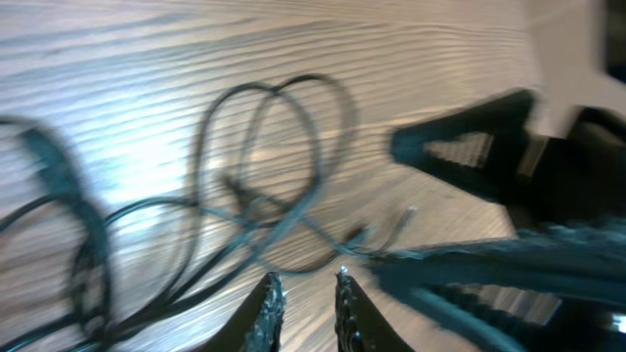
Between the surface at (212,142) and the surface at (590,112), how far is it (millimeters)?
242
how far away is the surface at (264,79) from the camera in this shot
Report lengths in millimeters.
295
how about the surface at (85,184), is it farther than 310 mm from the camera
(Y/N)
N
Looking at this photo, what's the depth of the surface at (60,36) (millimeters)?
208
